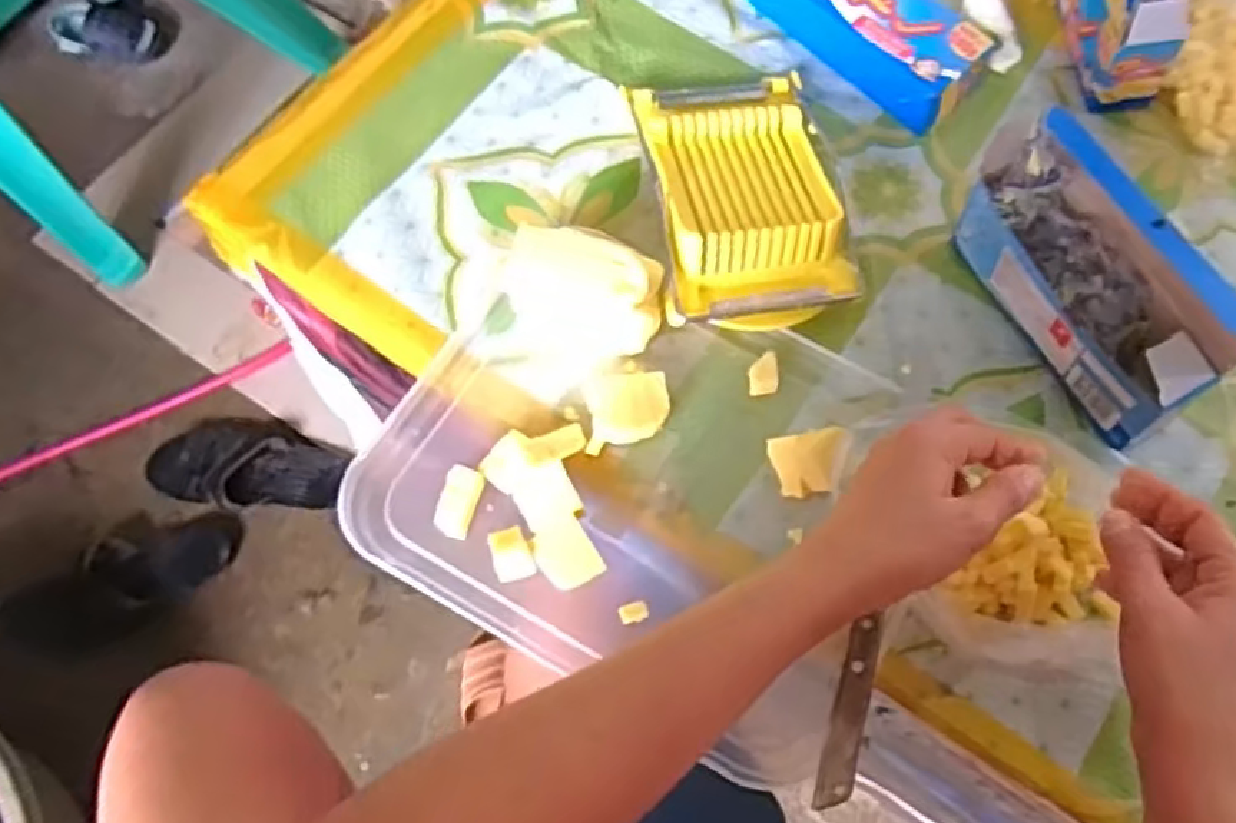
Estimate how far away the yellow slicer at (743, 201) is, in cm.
59.6
